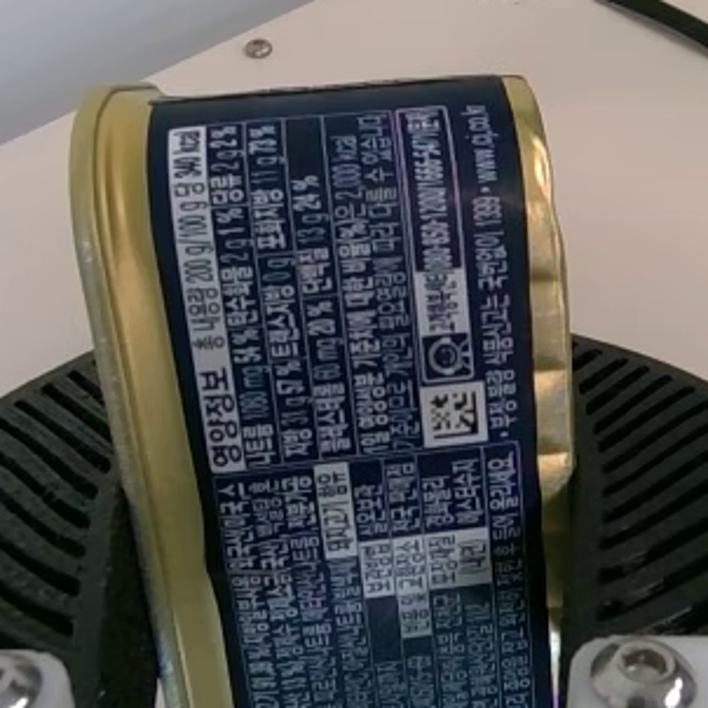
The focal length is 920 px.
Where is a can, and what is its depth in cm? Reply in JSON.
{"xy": [322, 270], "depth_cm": 9.1}
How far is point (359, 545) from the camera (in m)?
0.10
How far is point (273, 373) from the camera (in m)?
0.09
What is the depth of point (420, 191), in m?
0.09
